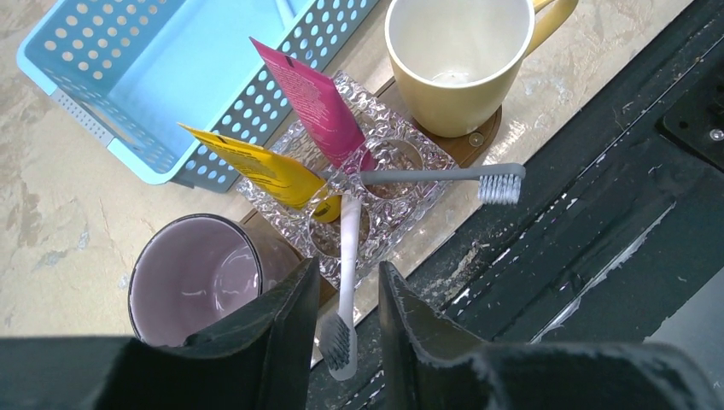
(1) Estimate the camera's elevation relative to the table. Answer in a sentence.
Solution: The lens's height over the table is 31.0 centimeters.
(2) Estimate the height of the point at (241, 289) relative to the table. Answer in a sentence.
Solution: Measured up from the table, the point at (241, 289) is at 3.5 centimeters.
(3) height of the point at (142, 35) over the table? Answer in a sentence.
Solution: The point at (142, 35) is 1.9 centimeters above the table.
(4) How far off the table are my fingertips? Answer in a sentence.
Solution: To bring its tips level with the table, the hand must descend 16.4 centimeters.
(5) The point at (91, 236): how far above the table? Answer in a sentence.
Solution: The point at (91, 236) is 0.0 centimeters above the table.
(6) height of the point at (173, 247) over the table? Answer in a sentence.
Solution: Measured up from the table, the point at (173, 247) is at 9.6 centimeters.
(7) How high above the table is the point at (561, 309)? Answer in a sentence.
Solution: Relative to the table, the height of the point at (561, 309) is 0.0 centimeters.
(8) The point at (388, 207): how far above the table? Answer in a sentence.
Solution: Relative to the table, the height of the point at (388, 207) is 10.1 centimeters.
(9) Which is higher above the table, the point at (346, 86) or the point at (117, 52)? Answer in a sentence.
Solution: The one that's higher is the point at (346, 86).
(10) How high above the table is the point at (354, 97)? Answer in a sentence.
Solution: Relative to the table, the height of the point at (354, 97) is 10.6 centimeters.
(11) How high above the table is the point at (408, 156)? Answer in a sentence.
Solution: Measured up from the table, the point at (408, 156) is at 9.6 centimeters.
